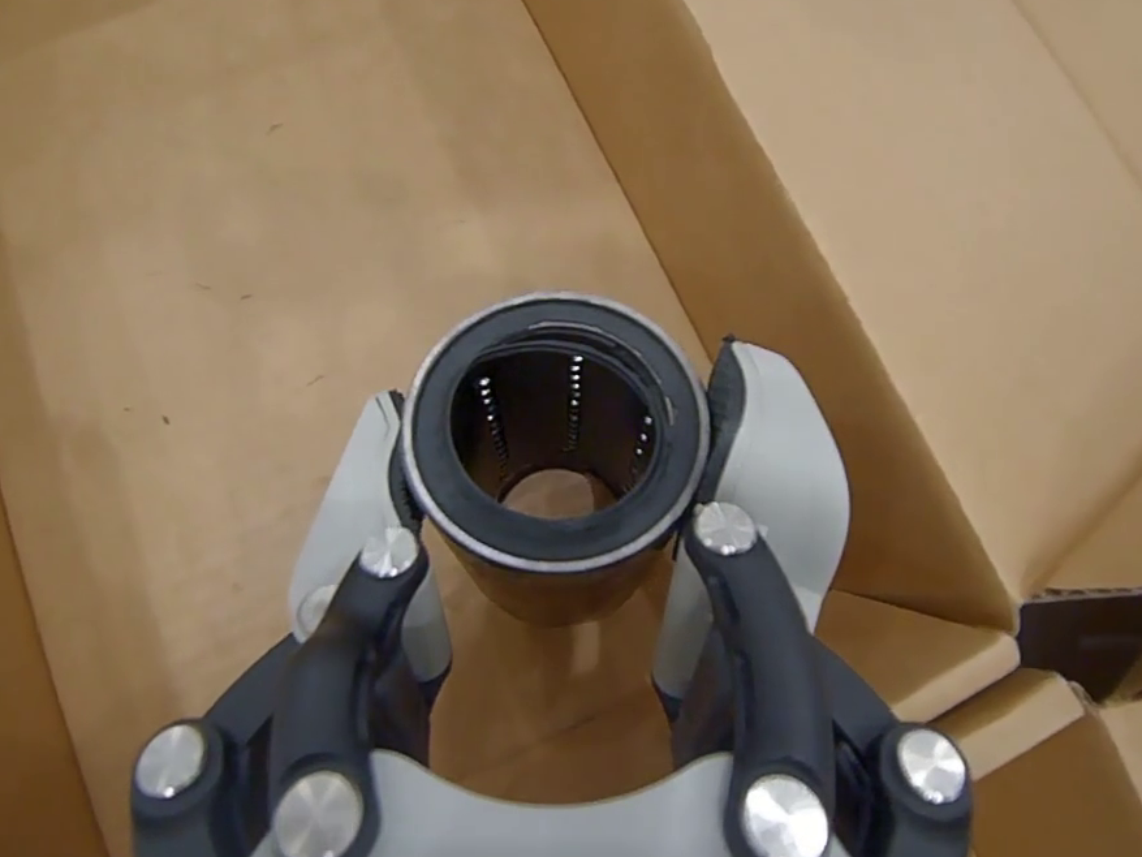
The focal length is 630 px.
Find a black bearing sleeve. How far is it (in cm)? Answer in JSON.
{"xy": [563, 545], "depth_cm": 9.8}
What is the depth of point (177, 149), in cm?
19.4
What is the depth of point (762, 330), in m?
0.154
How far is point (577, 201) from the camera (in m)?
0.196
